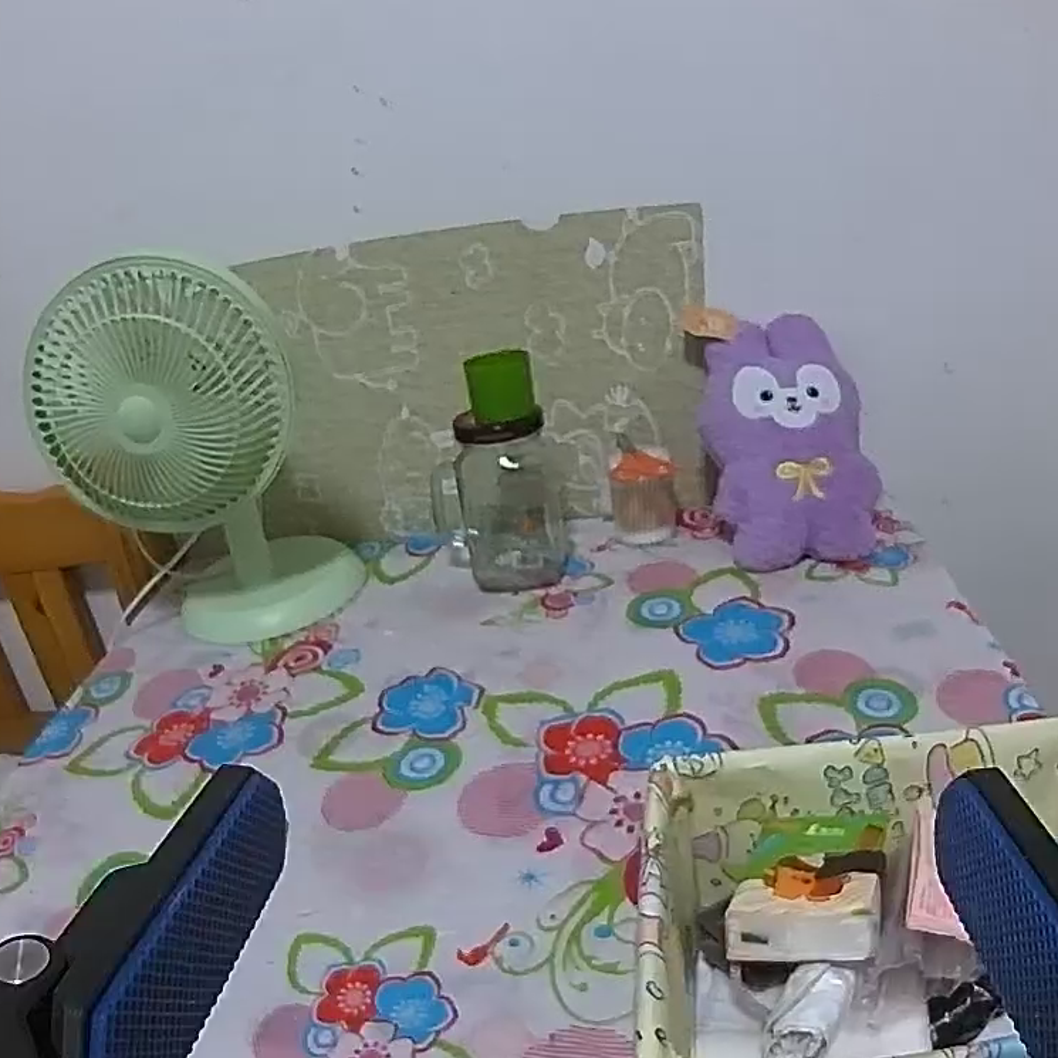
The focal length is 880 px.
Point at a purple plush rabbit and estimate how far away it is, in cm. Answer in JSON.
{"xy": [787, 446], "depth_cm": 68.1}
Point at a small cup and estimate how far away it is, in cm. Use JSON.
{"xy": [645, 493], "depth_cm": 73.4}
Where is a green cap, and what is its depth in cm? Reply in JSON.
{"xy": [502, 388], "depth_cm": 65.0}
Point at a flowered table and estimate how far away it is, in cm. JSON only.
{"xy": [460, 784], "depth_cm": 49.2}
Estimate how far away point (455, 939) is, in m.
0.383
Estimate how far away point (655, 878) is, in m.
0.284
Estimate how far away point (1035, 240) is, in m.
0.726
